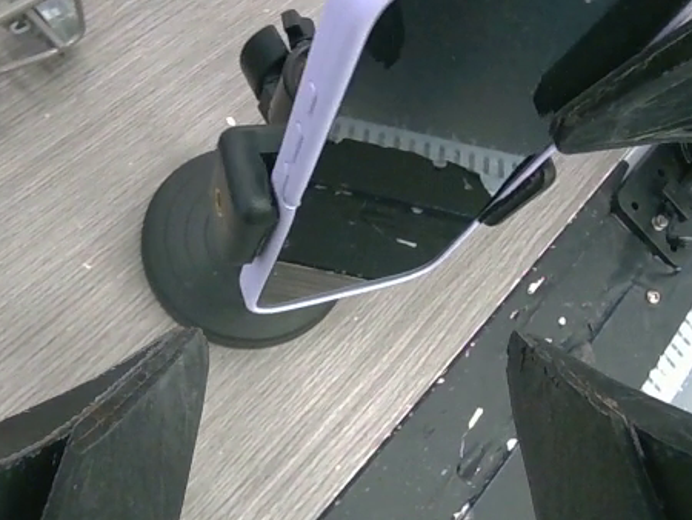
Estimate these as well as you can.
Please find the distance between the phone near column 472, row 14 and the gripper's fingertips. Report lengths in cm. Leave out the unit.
8.1
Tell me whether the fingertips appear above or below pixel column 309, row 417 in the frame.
above
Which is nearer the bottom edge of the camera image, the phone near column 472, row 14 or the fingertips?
the fingertips
